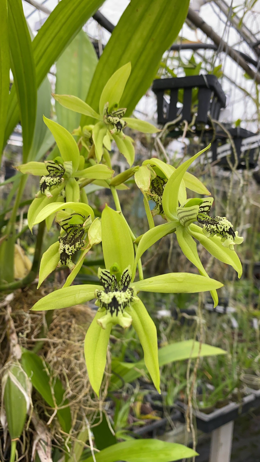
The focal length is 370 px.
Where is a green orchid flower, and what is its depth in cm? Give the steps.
Location: (121, 298)
Opposite edges: (97, 394), (123, 218)
Size in pixels = sqrt((123 - 97)^2 + (394 - 218)^2) = 178 px
Actual size: about 10.0 cm
Depth = focal length * actual size / size in pixels = 370 * 10.0 / 178 = 20.8 cm
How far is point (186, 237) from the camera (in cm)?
23.4
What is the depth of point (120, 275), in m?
0.226
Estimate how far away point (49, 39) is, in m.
0.301
